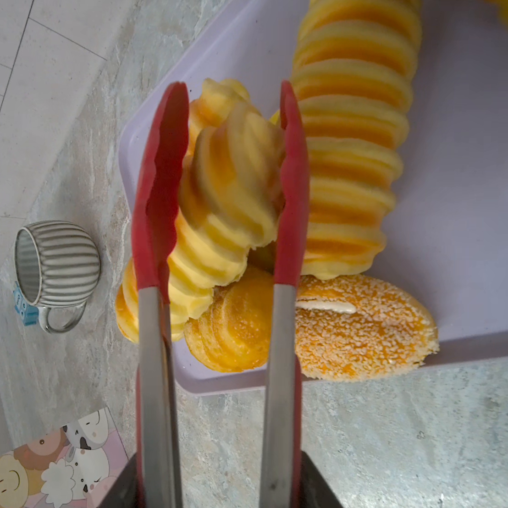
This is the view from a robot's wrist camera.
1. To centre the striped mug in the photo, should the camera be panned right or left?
left
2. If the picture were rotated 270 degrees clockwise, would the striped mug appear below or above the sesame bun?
below
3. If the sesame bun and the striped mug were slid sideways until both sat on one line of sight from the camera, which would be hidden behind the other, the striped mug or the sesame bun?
the striped mug
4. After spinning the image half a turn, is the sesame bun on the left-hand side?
yes
